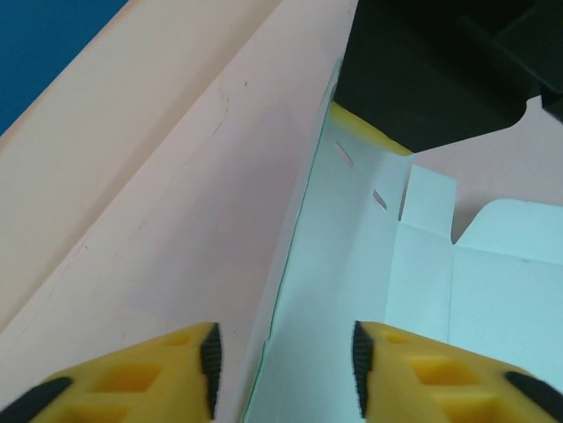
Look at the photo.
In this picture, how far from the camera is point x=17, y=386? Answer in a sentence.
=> From where the picture was taken, point x=17, y=386 is about 0.340m away.
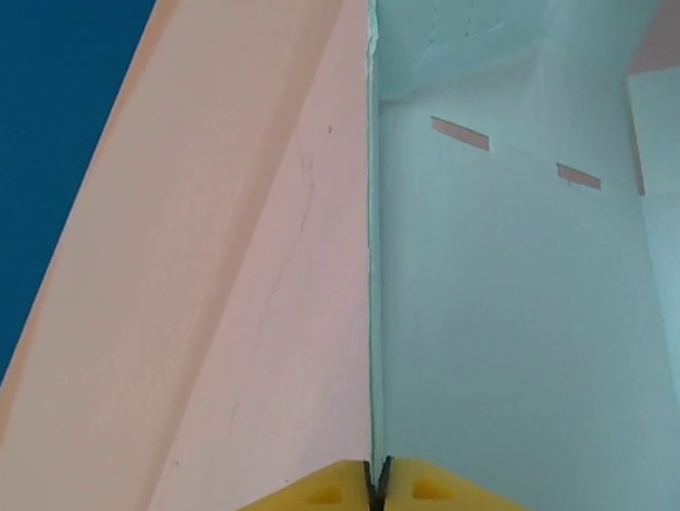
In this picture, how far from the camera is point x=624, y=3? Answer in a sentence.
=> From where the picture was taken, point x=624, y=3 is about 0.193m away.
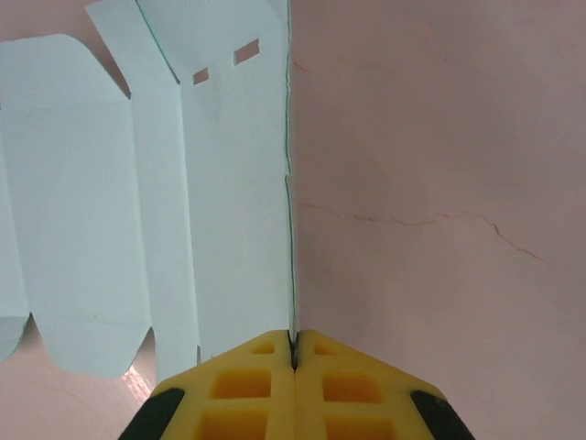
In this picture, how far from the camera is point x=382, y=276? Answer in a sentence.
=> From where the picture was taken, point x=382, y=276 is about 0.270m away.
